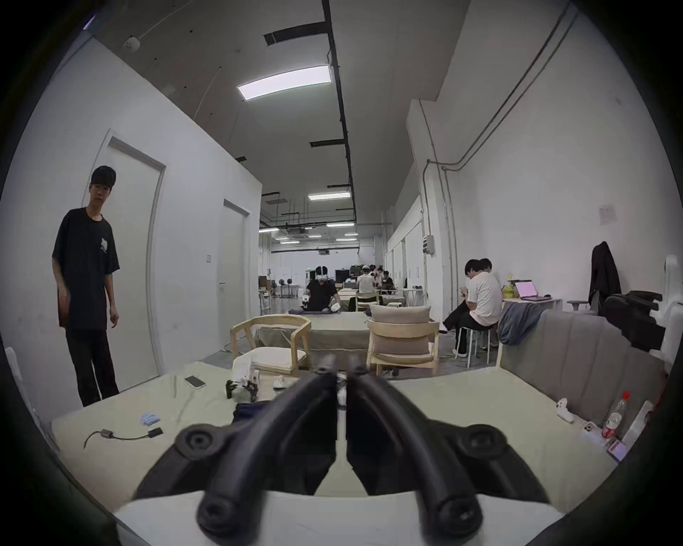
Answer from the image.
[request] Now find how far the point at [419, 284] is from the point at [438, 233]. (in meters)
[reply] They're about 1.688 meters apart.
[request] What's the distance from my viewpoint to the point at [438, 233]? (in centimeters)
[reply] Looks like 356.9 centimeters.
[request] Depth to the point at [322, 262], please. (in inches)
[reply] Estimated at 309.9 inches.
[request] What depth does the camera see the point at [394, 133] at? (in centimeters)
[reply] It's 498.5 centimeters away.
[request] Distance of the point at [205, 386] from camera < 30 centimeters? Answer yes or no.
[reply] no
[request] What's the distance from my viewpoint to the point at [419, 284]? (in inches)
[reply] 192.0 inches from the camera.
